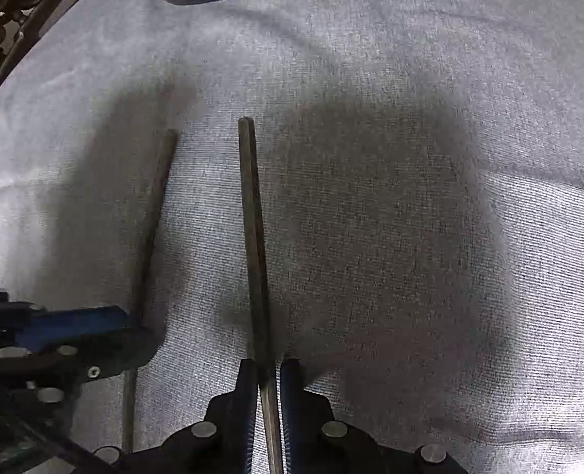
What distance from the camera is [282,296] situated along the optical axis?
0.125m

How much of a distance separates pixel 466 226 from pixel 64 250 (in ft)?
0.719

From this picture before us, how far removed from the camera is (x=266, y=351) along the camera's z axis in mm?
121

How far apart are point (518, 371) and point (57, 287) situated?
251mm

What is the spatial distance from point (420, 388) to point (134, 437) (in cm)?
14.4

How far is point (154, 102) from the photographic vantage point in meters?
0.168

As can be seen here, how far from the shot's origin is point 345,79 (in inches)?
5.48

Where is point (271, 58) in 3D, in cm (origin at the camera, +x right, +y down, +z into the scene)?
(-0.9, -9.8, 15.3)

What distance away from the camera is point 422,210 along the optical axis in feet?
0.389

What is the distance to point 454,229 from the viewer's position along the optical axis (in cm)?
11.4

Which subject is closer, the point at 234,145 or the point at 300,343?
the point at 300,343

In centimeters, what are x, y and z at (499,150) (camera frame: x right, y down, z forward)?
(9.2, -4.2, 11.5)

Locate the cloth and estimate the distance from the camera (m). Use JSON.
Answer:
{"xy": [468, 283], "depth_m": 0.108}

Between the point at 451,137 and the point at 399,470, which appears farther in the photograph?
the point at 451,137

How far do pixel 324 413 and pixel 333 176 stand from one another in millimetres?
91

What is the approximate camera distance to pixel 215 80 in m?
0.159

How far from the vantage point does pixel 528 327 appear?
0.098m

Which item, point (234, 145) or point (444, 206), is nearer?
point (444, 206)
